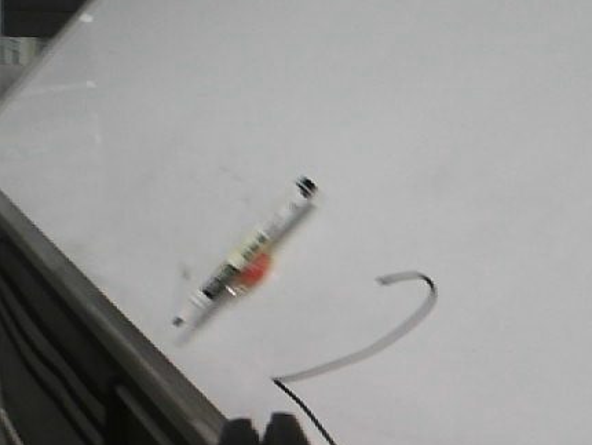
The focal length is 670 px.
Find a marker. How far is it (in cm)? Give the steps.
Pixel: (270, 232)
Edge pixels: (182, 326), (313, 183)
Apparent span = sqrt((313 - 182)**2 + (326 - 183)**2) = 194 px
True span ~ 14.1 cm
Depth = focal length * true span / apparent span = 670 * 14.1 / 194 = 48.7 cm
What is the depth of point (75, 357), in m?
0.736
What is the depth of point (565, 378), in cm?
32.8
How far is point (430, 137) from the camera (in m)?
0.445
